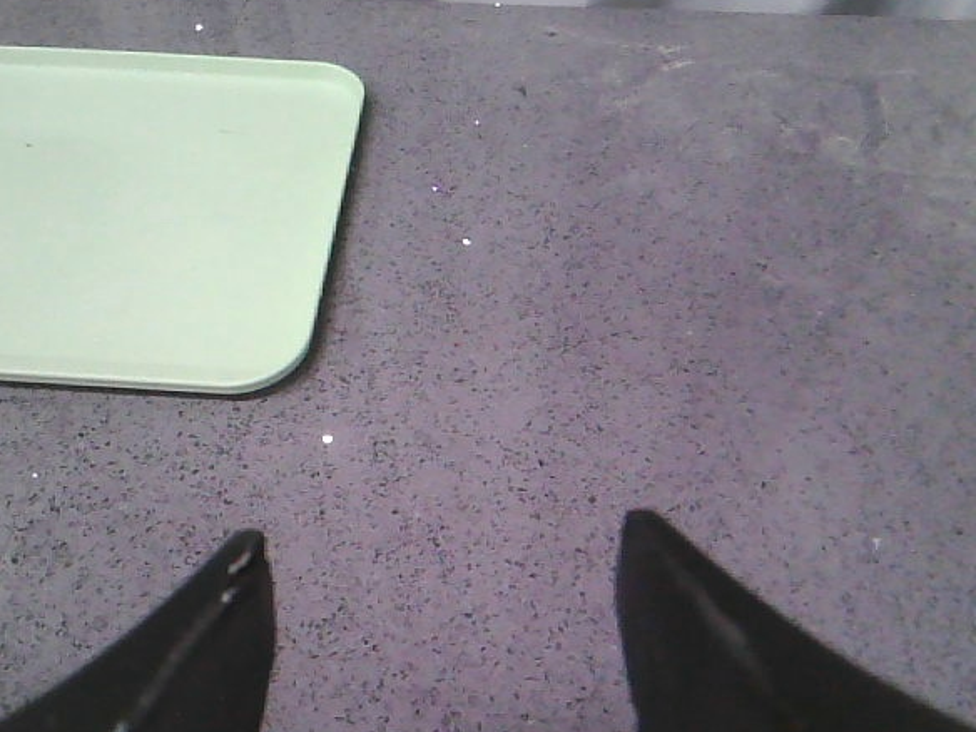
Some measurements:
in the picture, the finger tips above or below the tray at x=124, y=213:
below
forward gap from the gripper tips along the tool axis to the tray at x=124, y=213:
353 mm
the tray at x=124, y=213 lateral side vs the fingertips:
left
